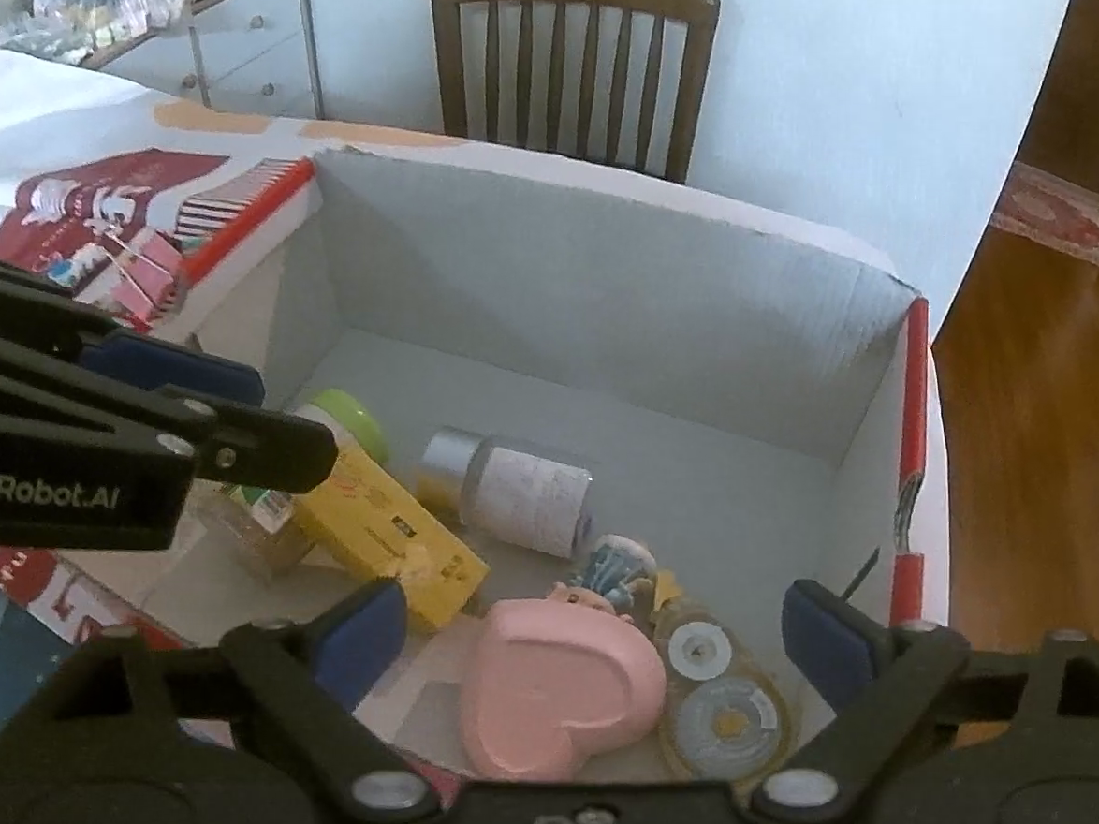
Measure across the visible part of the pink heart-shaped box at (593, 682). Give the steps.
Real span ≈ 6.7 cm
Edges: (461, 682), (666, 682)
Apparent span = 666 − 461 = 205 px
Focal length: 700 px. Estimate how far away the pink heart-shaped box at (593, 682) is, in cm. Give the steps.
Distance from the camera = focal length × real span ÷ apparent span = 700 × 6.7 ÷ 205 = 22.9 cm
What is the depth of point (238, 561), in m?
0.26
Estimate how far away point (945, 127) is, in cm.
95.2
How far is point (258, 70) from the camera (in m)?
1.01
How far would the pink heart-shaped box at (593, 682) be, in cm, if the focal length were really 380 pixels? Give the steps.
Distance from the camera = focal length × real span ÷ apparent span = 380 × 6.7 ÷ 205 = 12.4 cm
